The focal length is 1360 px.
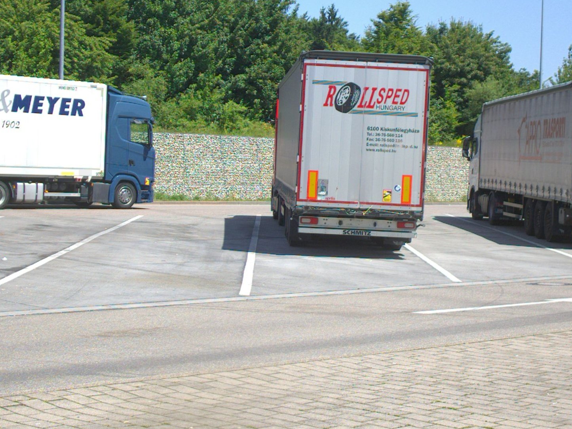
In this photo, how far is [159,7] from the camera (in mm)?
56753

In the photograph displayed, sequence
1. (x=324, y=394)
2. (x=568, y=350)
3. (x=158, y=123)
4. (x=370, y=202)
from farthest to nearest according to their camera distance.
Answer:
(x=158, y=123), (x=370, y=202), (x=568, y=350), (x=324, y=394)

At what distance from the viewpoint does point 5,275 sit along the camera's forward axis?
20.4 metres

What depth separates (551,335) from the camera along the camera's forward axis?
1273 centimetres

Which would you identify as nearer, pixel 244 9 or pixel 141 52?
pixel 141 52

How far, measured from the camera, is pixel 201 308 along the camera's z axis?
17.0m

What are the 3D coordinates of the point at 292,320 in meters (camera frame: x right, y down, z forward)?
(0.08, 1.19, 15.36)

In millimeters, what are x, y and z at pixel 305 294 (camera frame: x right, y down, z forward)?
(281, 1141, 19411)

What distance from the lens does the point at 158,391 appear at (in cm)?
893

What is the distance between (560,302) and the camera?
18.6 meters

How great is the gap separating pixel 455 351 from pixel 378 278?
11314 millimetres

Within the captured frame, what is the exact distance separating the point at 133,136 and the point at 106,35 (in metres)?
13.4

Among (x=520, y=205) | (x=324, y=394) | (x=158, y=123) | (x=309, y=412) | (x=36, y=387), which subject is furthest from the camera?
(x=158, y=123)

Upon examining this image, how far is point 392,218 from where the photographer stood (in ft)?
94.2

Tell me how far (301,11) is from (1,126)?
2483cm

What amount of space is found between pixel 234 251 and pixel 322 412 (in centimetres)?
1859

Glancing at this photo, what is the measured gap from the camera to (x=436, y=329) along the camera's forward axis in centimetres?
1442

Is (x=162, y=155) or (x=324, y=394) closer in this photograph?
(x=324, y=394)

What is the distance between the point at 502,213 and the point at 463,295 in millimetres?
24310

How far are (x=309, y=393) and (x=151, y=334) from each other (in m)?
4.87

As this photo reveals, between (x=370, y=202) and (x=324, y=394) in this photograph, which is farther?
(x=370, y=202)

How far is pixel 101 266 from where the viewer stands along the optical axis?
884 inches

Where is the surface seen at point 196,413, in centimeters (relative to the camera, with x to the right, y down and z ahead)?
(-54, 120, 823)
